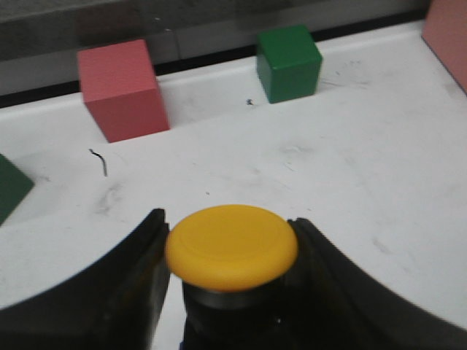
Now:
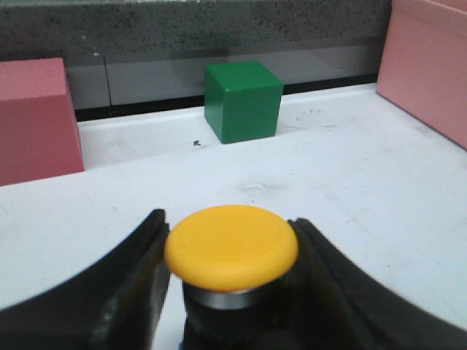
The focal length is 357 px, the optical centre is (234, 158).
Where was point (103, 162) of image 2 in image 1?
[179, 122]
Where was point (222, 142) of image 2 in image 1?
[269, 101]
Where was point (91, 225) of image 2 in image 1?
[178, 179]
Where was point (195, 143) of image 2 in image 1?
[248, 102]
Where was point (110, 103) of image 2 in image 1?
[178, 59]
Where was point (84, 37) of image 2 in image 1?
[157, 18]
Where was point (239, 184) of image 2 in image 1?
[280, 147]
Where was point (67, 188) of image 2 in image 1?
[158, 146]
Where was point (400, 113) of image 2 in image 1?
[436, 65]
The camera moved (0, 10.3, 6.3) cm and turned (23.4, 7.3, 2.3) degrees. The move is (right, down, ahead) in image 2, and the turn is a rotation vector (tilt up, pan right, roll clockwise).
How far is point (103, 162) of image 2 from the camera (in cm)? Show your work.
Match in image 1: (179, 122)
Lens distortion: small
With the camera's turn undone = (179, 122) rotated by (-23.4, -7.3, -2.3) degrees = (128, 276)
Shift in y = 276 - 162 = 114 px
Pixels from centre = 276 - 158 = 118 px
Depth = (focal length · move down - pixels from centre · move ahead) / shift = (357 · 10.3 - 118 · 6.3) / 114 = (3677.1 - 743.4) / 114 = 2933.7 / 114 = 25.7 cm
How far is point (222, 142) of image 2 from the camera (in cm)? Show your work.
Match in image 1: (269, 101)
Lens distortion: small
With the camera's turn undone = (269, 101) rotated by (-23.4, -7.3, -2.3) degrees = (224, 249)
Shift in y = 249 - 142 = 107 px
Pixels from centre = 249 - 158 = 91 px
Depth = (focal length · move down - pixels from centre · move ahead) / shift = (357 · 10.3 - 91 · 6.3) / 107 = (3677.1 - 573.3) / 107 = 3103.8 / 107 = 29.0 cm
